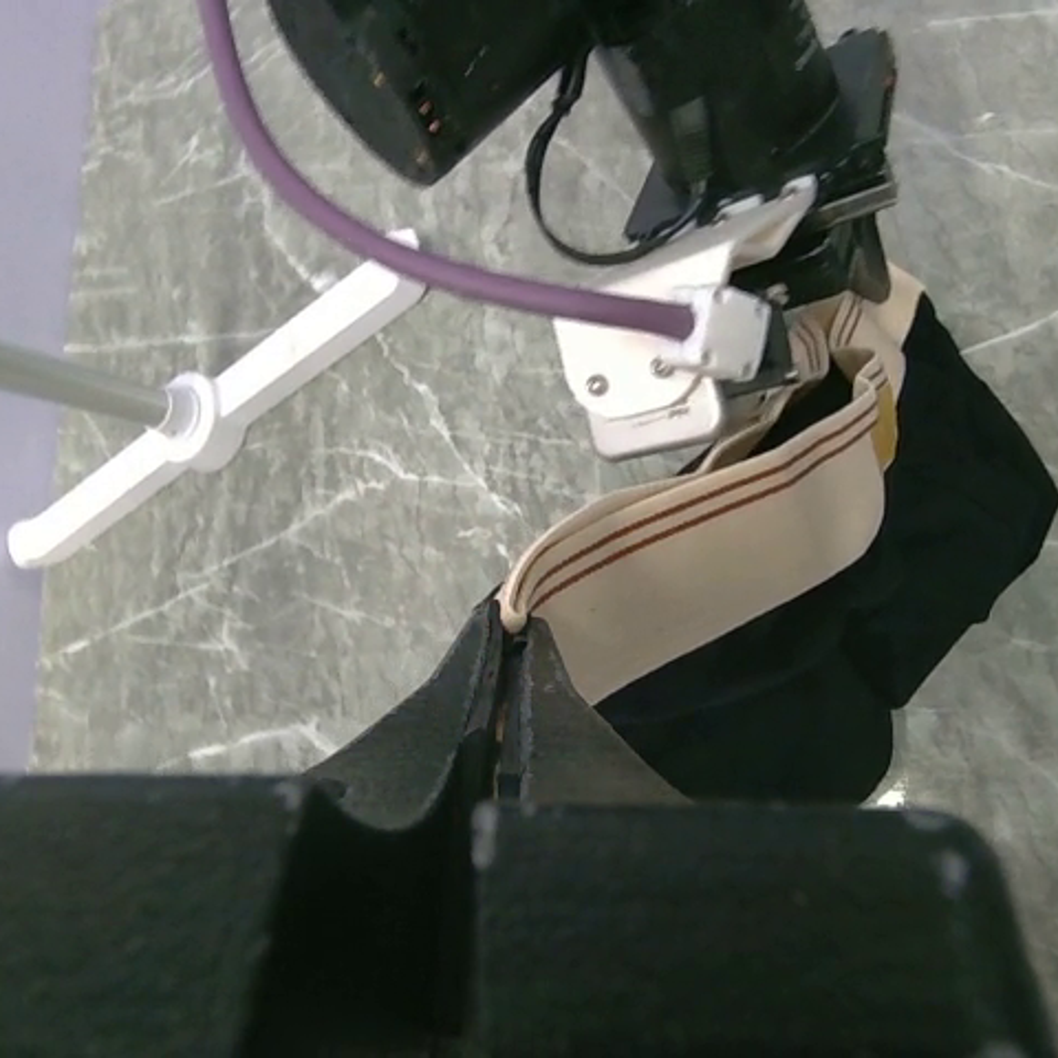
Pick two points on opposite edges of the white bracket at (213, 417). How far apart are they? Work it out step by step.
Real span ≈ 5.7 cm
Endpoints: (178, 376), (240, 448)
Span in the image = √((240 - 178)² + (448 - 376)²) = 95 px
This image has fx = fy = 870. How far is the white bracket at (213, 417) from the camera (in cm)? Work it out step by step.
Depth = focal length × real span / span in the image = 870 × 5.7 / 95 = 52.2 cm
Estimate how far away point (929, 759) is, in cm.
30.7
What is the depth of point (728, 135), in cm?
23.6
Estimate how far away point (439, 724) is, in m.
0.095
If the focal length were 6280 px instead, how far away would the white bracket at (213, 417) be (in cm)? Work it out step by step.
Depth = focal length × real span / span in the image = 6280 × 5.7 / 95 = 376.8 cm
